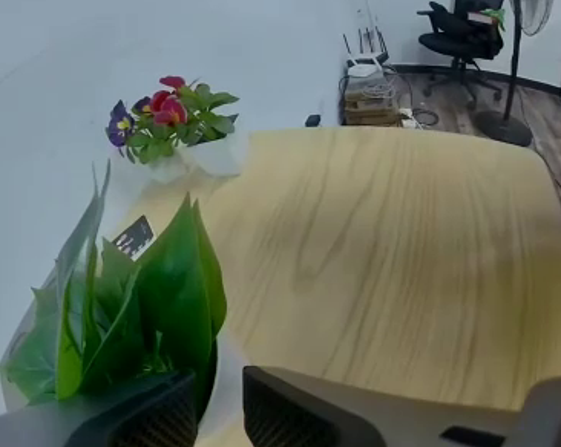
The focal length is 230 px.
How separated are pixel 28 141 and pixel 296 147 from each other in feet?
1.316

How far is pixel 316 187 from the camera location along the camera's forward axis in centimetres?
28.6

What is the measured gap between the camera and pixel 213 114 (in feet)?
0.926

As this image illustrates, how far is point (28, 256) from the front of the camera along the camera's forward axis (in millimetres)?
213

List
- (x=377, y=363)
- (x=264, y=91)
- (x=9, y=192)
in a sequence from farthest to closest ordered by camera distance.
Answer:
(x=264, y=91) → (x=9, y=192) → (x=377, y=363)

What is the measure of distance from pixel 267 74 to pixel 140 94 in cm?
49.0

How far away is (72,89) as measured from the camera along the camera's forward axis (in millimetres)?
253

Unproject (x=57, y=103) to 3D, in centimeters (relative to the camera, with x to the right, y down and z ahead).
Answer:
(-32.1, -20.6, 23.5)

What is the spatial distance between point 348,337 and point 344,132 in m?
0.284

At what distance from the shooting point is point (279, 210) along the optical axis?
0.910 ft

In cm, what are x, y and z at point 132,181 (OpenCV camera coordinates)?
(-26.6, -8.7, 36.8)

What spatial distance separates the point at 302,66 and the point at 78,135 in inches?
37.18

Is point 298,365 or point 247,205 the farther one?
point 247,205

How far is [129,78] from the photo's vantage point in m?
0.340

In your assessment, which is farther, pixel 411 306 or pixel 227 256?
pixel 227 256

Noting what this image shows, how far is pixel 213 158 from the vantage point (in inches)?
12.69

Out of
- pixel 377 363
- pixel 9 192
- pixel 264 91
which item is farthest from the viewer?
pixel 264 91

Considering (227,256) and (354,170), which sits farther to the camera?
(354,170)

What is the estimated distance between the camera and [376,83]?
131.8 centimetres

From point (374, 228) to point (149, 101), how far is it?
0.347 m

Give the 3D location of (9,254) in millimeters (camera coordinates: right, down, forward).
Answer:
(-383, 30, 187)

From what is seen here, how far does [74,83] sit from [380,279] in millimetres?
494

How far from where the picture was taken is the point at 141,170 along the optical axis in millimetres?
380
